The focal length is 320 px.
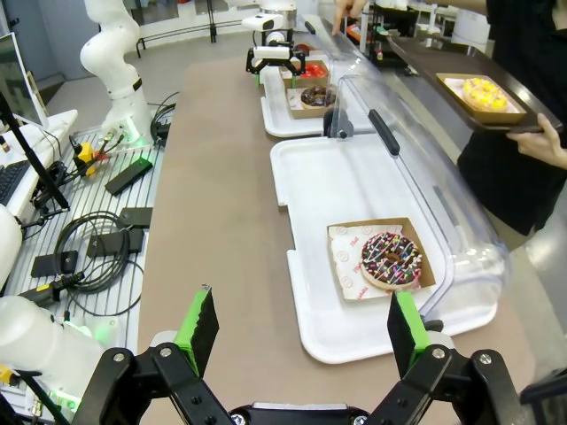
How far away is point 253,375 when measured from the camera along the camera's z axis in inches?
15.33

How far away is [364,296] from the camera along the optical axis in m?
0.446

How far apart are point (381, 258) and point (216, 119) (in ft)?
1.813

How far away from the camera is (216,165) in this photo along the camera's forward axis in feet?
2.179

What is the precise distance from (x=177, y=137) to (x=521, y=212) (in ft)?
2.755

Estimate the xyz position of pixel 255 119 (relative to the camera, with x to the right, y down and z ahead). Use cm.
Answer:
(-7.1, -24.7, 77.2)

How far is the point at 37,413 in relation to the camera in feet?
1.261

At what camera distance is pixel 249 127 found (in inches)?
29.59

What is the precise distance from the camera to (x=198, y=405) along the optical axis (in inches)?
3.00

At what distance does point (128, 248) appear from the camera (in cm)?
69.0

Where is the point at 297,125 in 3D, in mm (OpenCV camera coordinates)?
(30, -220, 728)

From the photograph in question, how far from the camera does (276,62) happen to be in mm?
670

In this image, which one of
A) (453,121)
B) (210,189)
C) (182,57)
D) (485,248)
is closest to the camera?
(485,248)

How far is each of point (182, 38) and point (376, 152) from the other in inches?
146.02

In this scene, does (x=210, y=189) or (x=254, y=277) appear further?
(x=210, y=189)

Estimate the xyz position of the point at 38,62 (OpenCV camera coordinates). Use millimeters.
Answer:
(-3197, -2049, 2942)

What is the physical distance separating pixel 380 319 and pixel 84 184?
35.97 inches

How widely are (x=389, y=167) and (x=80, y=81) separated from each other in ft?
12.771

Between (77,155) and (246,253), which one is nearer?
(246,253)

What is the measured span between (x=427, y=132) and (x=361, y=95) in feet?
0.408

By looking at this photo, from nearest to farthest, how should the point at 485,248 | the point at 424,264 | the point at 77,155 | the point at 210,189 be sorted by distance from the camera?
the point at 485,248, the point at 424,264, the point at 210,189, the point at 77,155

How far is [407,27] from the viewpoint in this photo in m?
2.553
